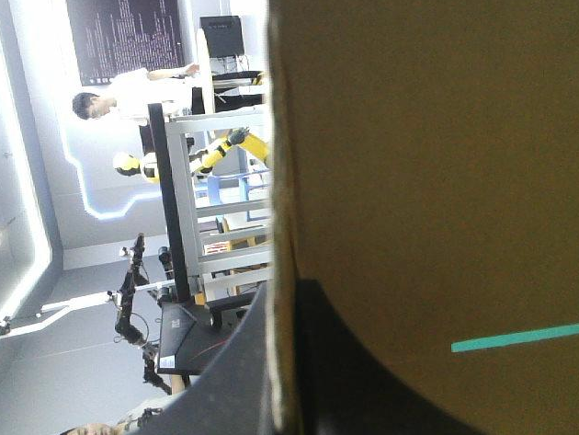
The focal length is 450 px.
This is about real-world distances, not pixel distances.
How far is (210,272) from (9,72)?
12.061 ft

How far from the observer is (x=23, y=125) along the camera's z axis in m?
4.429

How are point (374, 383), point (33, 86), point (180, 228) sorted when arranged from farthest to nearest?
point (33, 86) → point (180, 228) → point (374, 383)

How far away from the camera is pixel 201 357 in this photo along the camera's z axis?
4.212 ft

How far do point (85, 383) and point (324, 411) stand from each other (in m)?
4.016

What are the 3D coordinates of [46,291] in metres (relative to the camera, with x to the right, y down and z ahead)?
(-2.499, 0.763, 4.745)

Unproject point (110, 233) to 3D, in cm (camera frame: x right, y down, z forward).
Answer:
(-199.8, 17.2, 510.8)

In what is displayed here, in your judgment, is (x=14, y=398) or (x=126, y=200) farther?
(x=126, y=200)

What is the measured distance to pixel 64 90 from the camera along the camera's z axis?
4558mm

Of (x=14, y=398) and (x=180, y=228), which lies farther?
(x=14, y=398)

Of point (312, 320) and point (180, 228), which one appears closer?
point (312, 320)

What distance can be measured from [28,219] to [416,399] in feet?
17.160

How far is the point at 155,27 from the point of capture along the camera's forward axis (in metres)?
4.556

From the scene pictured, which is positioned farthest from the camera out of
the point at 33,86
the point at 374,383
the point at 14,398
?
the point at 33,86

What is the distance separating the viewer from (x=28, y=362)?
3.804m

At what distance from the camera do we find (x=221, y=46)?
14.425ft

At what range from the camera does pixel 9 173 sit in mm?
4356

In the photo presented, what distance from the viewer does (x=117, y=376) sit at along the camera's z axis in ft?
11.795

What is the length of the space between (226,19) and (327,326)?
4.697m

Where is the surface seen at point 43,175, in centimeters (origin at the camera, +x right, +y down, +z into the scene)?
(-256.1, -44.4, 474.4)

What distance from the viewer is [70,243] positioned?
5.069 m

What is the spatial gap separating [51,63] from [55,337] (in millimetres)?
2628

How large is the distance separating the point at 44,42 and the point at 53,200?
161.5 centimetres
